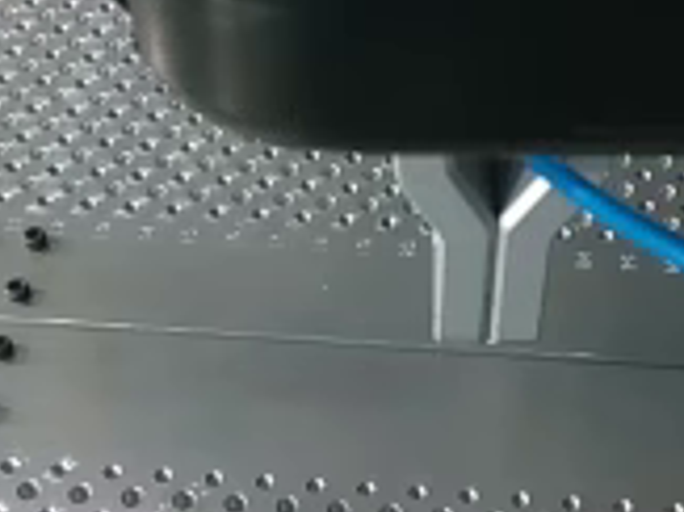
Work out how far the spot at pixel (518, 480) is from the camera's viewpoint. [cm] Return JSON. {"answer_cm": 49.8}
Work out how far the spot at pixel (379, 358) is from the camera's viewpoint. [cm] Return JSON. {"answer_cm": 53.6}
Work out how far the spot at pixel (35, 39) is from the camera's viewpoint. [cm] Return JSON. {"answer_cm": 67.1}
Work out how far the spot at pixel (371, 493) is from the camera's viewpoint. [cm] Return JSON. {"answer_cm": 49.5}
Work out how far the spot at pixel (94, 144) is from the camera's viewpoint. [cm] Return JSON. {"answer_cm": 62.1}
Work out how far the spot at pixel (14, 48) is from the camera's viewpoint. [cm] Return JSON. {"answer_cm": 66.7}
